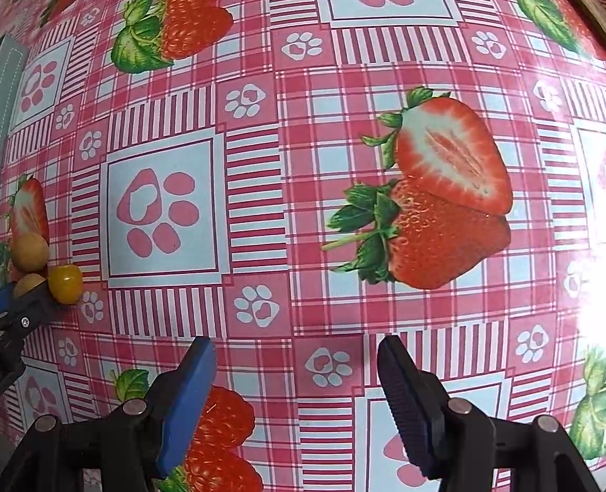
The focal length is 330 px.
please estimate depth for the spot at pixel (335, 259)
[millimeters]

132

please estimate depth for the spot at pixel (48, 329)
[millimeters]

155

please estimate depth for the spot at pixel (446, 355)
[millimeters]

124

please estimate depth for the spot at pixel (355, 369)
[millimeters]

129

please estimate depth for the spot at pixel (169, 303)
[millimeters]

142

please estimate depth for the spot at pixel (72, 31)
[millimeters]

164

